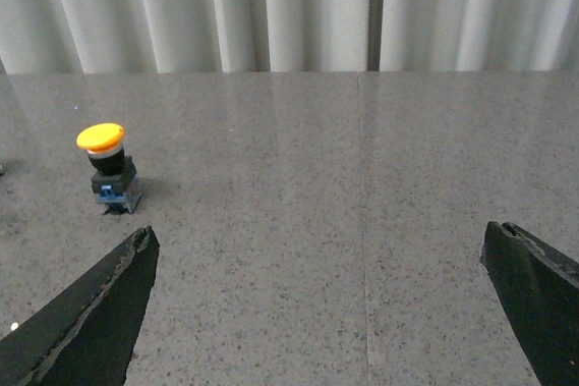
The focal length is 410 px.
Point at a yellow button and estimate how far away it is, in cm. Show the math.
Position in the image: (103, 136)
Edge pixels: (76, 140), (123, 135)
Apparent size = √((123 - 76)² + (140 - 135)²) = 47 px
Actual size ≈ 3.8 cm
Distance from the camera = focal length × actual size / apparent size = 410 × 3.8 / 47 = 33.1 cm
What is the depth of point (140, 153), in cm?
46.1
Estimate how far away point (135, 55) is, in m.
0.712
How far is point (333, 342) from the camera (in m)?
0.253
